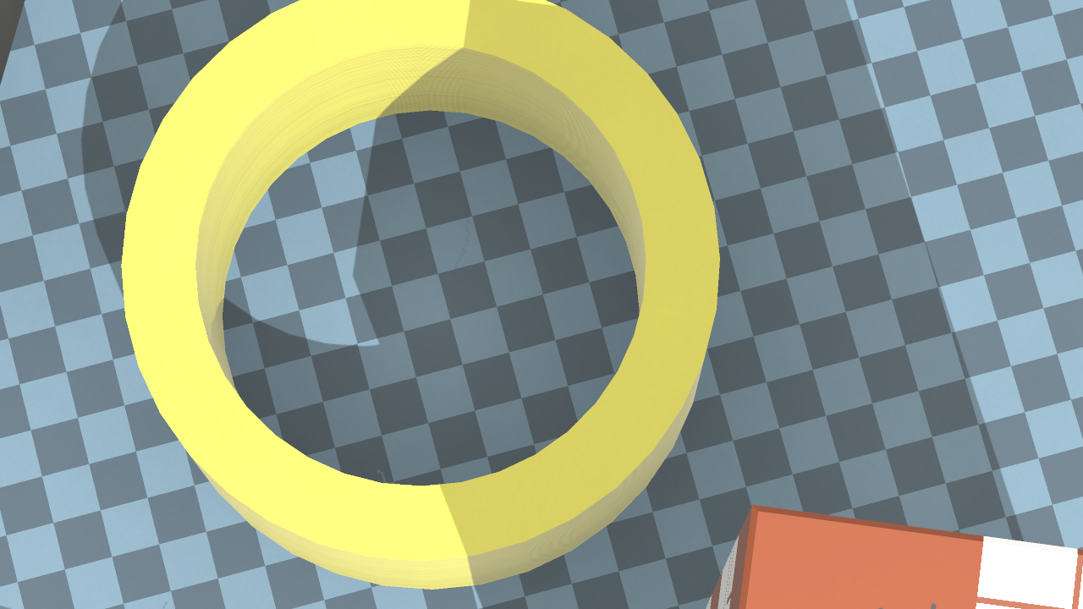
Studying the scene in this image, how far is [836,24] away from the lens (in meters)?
0.637

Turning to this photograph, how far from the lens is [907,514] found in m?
0.620

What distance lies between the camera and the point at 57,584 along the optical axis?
619mm

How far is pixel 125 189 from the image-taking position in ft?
2.073

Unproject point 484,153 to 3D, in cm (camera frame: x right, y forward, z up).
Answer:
(-1.0, 63.3, 2.8)

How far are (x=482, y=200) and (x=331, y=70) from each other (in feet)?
0.171

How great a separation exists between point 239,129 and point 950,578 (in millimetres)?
203

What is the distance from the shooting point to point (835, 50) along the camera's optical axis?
63.6cm

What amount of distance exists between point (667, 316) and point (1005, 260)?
0.268 ft

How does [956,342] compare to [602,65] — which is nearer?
[602,65]

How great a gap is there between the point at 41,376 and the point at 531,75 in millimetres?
110

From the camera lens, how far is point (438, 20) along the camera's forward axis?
1.929ft

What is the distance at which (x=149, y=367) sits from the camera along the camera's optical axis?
0.577m

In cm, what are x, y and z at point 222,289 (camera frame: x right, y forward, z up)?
(-5.8, 62.4, 0.3)

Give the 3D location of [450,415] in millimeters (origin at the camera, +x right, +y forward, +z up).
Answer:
(-16, 624, -20)

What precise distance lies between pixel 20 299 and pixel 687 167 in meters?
0.130

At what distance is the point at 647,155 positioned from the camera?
58.3 centimetres

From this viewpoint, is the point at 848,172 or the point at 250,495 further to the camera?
the point at 848,172

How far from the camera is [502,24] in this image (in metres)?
0.588

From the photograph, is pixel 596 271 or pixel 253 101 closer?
pixel 253 101

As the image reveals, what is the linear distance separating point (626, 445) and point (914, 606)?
159 mm
